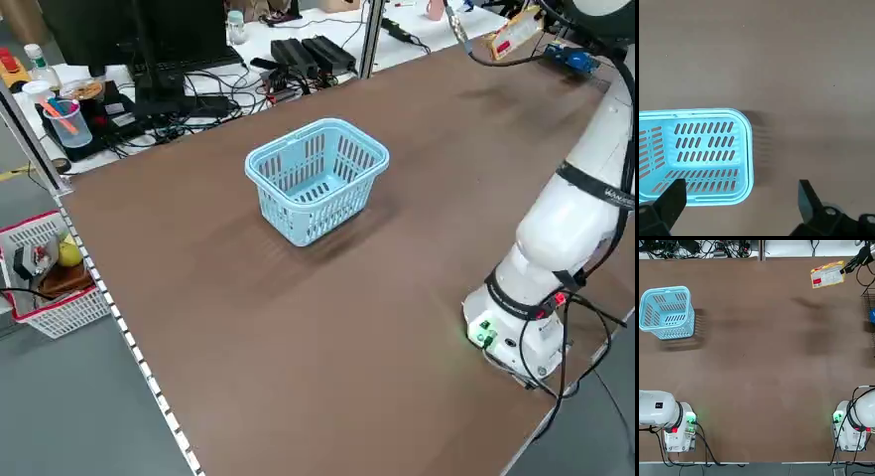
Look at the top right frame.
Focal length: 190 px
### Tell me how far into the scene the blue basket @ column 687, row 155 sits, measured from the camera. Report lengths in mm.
628 mm

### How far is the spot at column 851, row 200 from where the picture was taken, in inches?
25.4 in

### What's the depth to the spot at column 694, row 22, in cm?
58.5 cm

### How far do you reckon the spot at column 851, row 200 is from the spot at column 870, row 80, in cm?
40.4 cm

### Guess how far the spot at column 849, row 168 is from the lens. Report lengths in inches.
24.9 in

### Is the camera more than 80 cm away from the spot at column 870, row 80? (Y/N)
N

